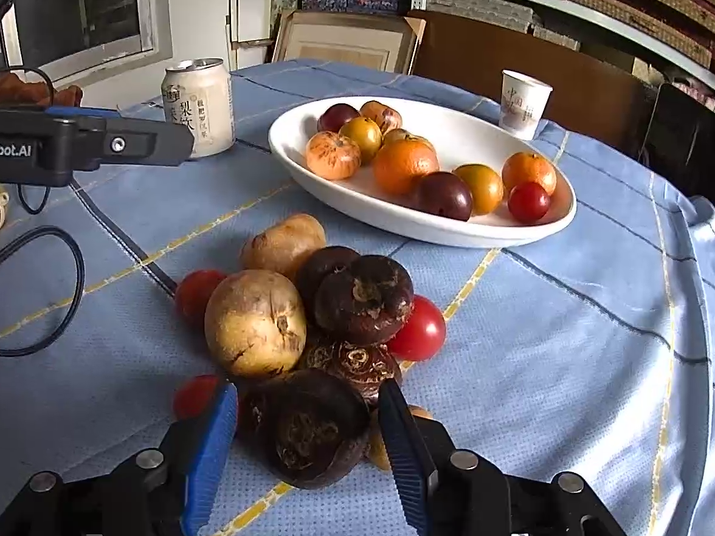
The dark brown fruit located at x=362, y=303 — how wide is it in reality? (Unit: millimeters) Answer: 36
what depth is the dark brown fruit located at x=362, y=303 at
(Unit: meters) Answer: 0.144
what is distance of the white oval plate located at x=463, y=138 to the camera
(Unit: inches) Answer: 13.6
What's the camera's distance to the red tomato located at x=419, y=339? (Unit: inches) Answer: 6.2
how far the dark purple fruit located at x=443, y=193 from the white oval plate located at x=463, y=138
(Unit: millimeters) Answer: 188
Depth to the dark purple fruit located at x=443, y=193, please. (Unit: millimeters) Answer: 212
